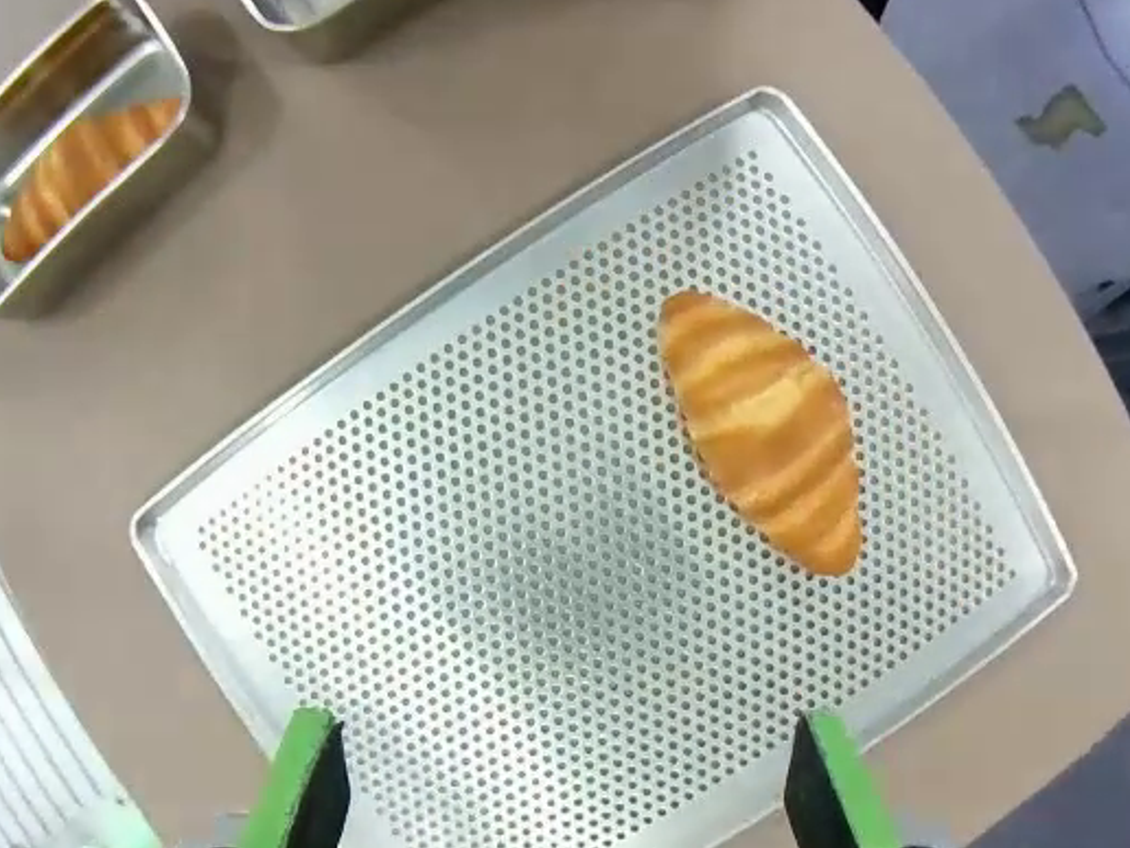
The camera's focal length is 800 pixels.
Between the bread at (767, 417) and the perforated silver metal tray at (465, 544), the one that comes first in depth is the bread.
